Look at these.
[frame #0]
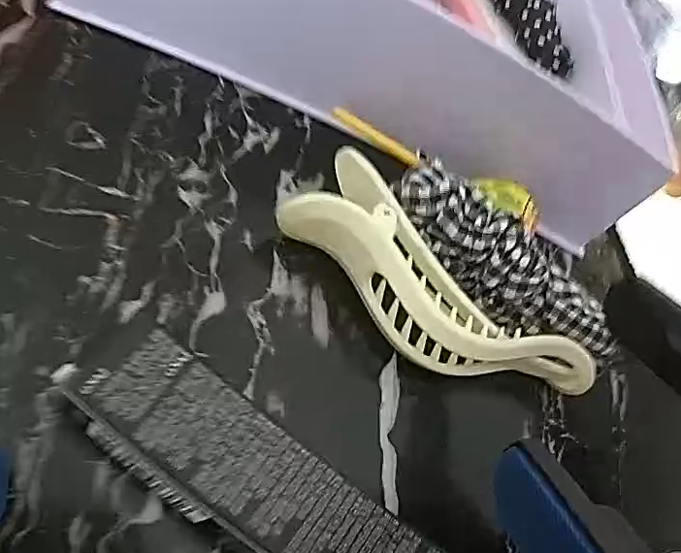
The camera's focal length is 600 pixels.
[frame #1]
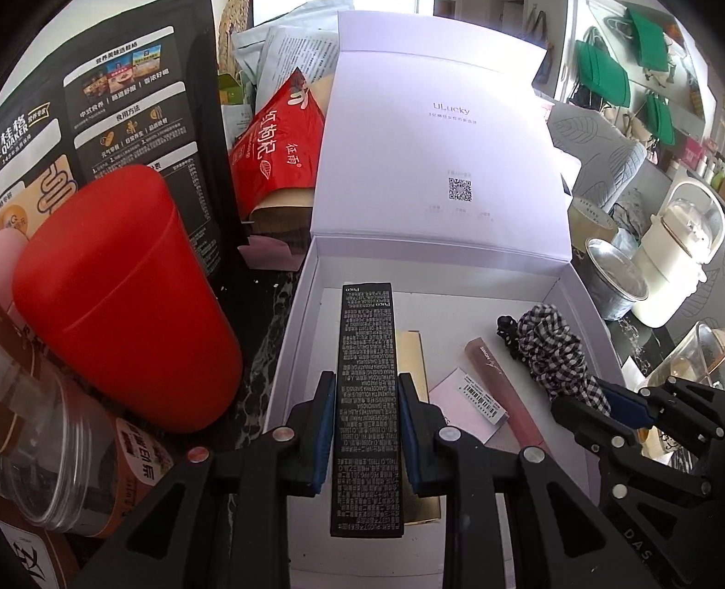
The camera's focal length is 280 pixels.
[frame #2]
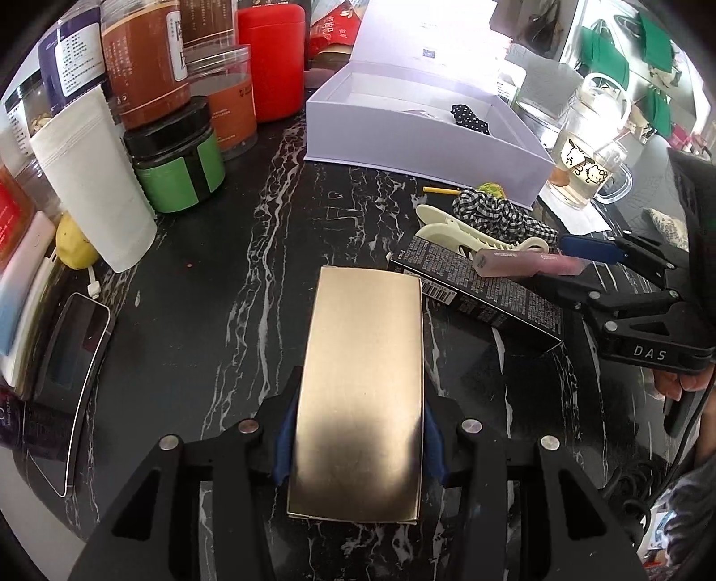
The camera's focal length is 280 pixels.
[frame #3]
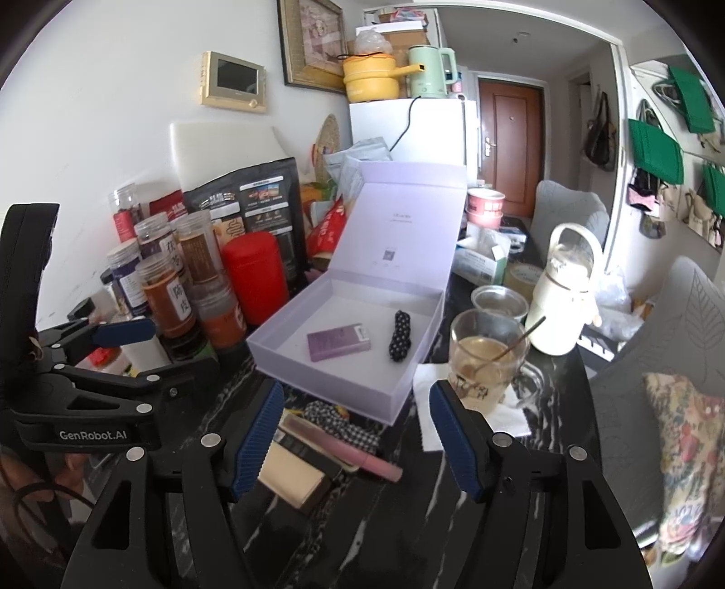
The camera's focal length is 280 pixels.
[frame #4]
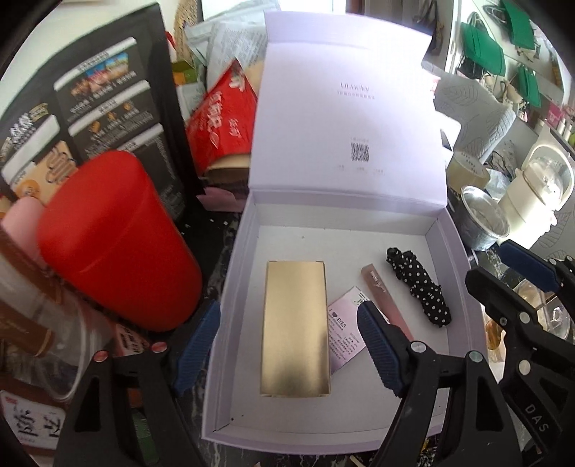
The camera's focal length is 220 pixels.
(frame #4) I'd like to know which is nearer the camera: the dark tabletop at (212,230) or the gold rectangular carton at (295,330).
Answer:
The gold rectangular carton
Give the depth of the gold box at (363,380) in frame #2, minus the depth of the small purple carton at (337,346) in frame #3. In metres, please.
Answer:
-0.307m
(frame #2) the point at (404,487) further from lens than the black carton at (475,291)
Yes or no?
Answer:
No
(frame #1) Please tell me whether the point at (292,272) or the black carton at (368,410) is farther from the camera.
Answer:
The point at (292,272)
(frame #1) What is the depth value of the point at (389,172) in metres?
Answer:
0.203m
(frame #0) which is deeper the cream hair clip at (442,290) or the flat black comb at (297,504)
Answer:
The cream hair clip
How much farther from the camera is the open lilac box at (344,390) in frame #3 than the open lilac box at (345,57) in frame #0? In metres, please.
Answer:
0.134m
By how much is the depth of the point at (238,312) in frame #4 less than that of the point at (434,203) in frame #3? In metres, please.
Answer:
0.310m
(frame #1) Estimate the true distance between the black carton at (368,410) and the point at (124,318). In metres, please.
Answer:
0.105m
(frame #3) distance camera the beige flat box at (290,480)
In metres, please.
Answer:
0.221m
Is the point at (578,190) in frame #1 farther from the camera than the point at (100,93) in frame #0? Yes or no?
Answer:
Yes
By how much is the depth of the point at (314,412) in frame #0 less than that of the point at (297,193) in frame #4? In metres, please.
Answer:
0.063m
